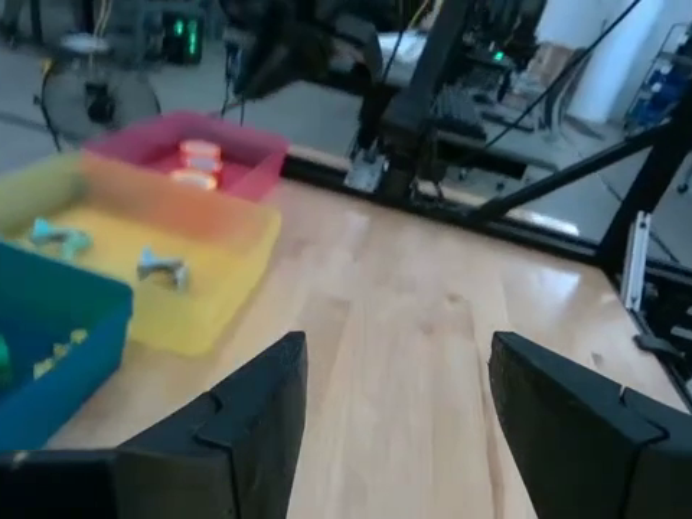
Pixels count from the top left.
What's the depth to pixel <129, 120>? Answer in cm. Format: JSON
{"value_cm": 245.4}
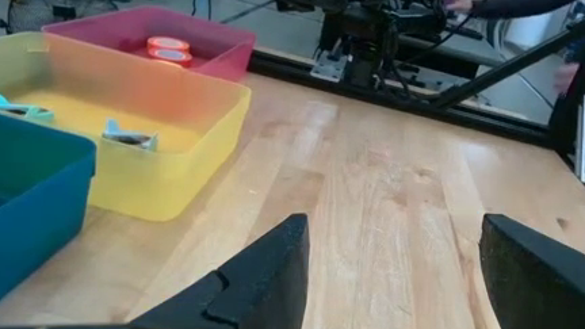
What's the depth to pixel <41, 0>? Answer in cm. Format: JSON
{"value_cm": 242.8}
